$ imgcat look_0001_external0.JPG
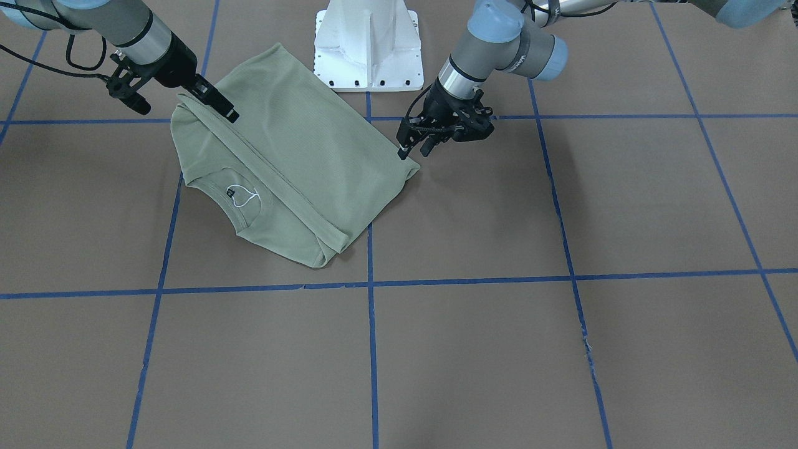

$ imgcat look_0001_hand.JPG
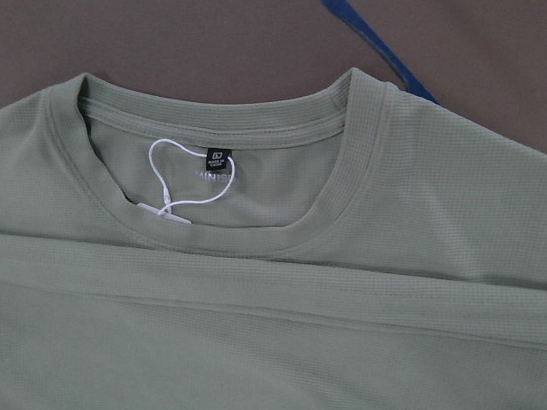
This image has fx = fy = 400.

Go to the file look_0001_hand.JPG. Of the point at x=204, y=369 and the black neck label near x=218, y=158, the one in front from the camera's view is the black neck label near x=218, y=158.
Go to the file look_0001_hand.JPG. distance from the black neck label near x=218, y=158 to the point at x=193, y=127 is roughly 25 millimeters
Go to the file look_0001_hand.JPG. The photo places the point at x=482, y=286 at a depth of 245 millimeters.
